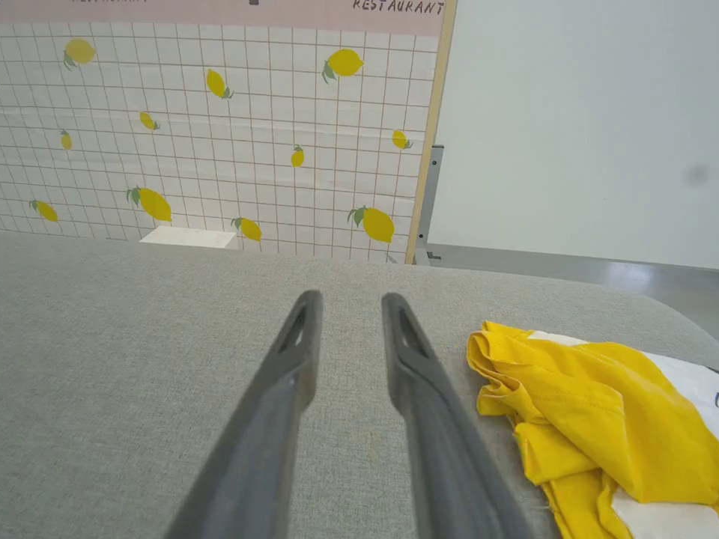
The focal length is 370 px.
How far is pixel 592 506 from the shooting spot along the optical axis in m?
0.201

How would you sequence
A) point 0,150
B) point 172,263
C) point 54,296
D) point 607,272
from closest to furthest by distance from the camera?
point 54,296 < point 172,263 < point 0,150 < point 607,272

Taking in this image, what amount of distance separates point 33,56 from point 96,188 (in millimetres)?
317

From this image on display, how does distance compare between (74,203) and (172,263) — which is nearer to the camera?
(172,263)

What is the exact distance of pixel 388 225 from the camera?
0.926 metres

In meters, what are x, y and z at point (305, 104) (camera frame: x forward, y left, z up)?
(0.799, 0.116, 0.359)

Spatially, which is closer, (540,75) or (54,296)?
(54,296)

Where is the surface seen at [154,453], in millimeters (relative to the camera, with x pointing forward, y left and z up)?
(211, 121, -109)

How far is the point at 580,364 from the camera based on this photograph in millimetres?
264

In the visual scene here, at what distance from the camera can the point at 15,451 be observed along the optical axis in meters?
0.202

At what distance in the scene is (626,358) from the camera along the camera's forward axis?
0.929 ft

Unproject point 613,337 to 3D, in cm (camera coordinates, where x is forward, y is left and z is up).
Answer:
(35.5, -23.7, -6.4)

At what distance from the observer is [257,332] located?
12.08 inches

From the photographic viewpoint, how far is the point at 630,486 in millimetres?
203

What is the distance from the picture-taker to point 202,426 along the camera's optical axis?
22.8cm

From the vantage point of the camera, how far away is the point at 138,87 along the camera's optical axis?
2.608 feet

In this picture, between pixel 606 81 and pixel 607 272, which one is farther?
pixel 607 272

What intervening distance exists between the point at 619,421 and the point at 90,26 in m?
1.078

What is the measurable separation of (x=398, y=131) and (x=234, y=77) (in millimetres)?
373

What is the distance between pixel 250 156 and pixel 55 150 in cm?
51.3

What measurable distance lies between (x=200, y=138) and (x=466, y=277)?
28.29 inches

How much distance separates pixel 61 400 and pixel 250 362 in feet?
0.412

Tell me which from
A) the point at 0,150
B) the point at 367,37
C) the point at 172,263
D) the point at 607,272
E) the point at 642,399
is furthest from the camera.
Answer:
the point at 607,272
